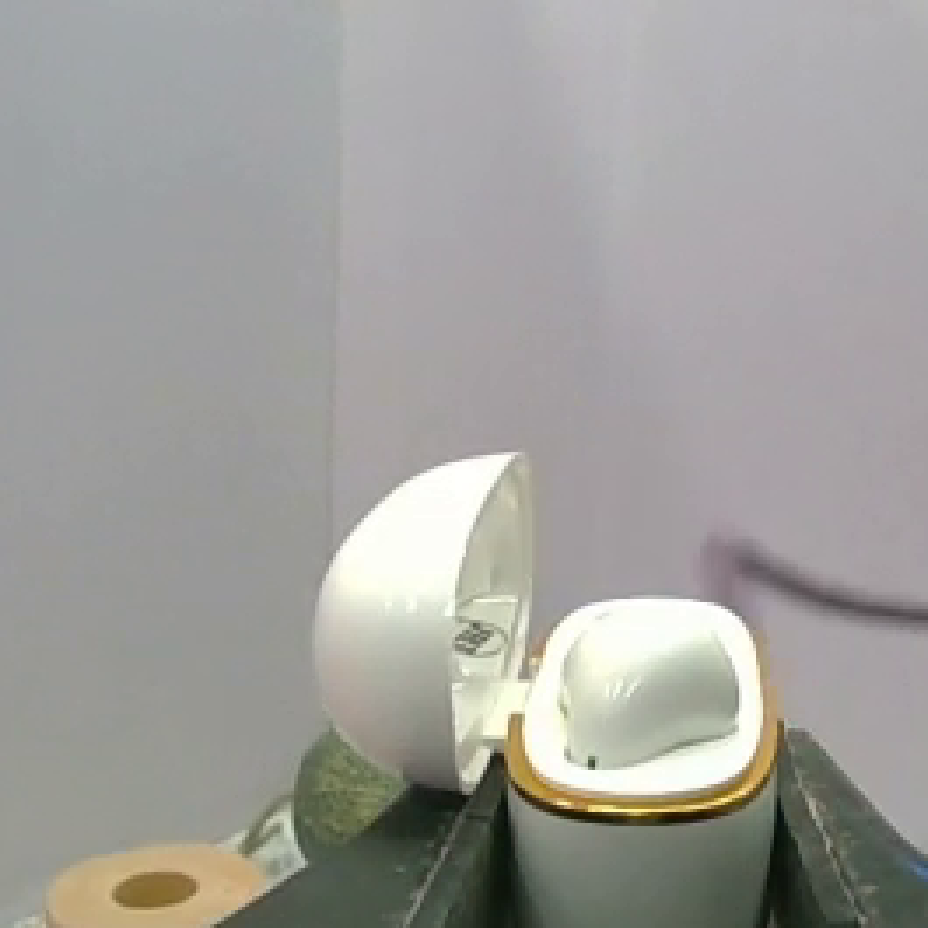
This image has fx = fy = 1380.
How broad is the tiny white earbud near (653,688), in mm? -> Approx. 15mm.
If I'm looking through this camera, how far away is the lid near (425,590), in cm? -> Approx. 10.4cm.
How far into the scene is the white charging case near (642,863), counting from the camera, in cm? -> Approx. 10.5cm.
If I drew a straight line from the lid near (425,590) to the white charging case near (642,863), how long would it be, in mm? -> Approx. 26mm.
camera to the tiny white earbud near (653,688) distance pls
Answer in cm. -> Approx. 10.9cm.
